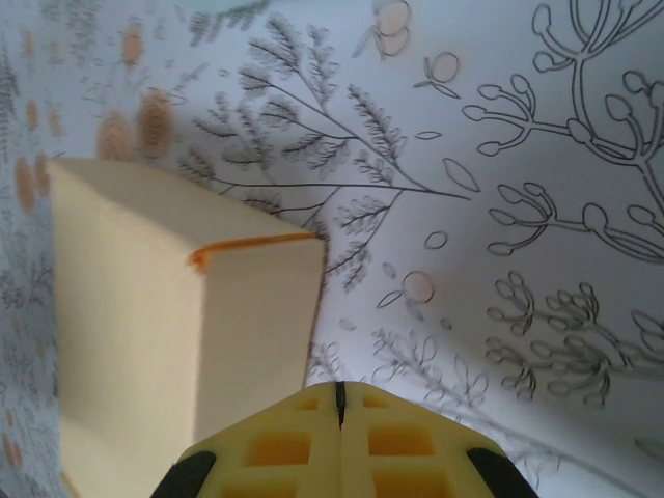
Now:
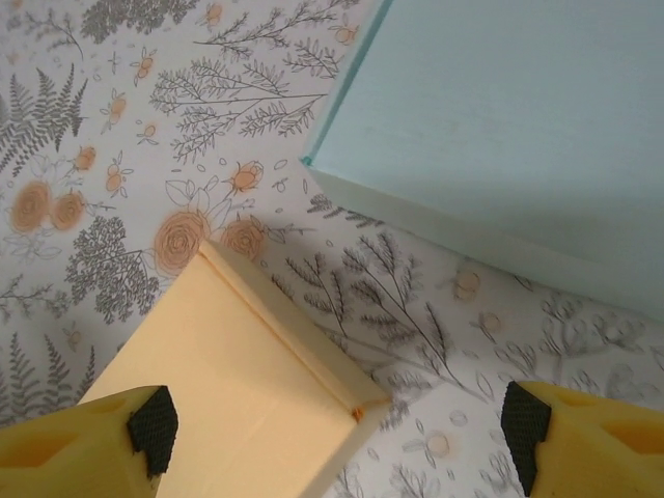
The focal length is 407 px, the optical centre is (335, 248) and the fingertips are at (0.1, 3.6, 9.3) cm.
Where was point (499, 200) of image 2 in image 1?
out of view
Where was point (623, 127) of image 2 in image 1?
out of view
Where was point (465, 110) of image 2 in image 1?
out of view
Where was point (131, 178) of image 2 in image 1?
[63, 113]
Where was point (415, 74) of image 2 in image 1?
out of view
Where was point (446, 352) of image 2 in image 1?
[394, 148]
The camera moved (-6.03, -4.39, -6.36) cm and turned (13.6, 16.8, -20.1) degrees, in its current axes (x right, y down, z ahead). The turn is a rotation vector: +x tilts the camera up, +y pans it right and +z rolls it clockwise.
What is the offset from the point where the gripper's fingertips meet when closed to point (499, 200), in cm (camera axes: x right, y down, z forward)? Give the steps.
Same point in image 1: out of view, so can't triangulate
Depth ≈ 14.0 cm
Right of the camera = (x - centre x) · depth / focal length = (499 - 335) · 14.0 / 407 = 5.6 cm
Down from the camera = (y - centre y) · depth / focal length = (200 - 248) · 14.0 / 407 = -1.7 cm
From the fingertips = (right, down, depth) - fingertips = (5.6, -1.7, 14.0) - (0.1, 3.6, 9.3) = (5.5, -5.3, 4.7) cm
Would the fingertips close on that exact spot? no
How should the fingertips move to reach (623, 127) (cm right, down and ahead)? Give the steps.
Same point in image 1: out of view, so can't triangulate
Depth ≈ 13.2 cm
Right of the camera ≈ 9.5 cm
Down from the camera ≈ -4.0 cm
From the fingertips = (right, down, depth) - fingertips = (9.5, -4.0, 13.2) - (0.1, 3.6, 9.3) = (9.4, -7.6, 3.9) cm
Would the fingertips close on that exact spot? no
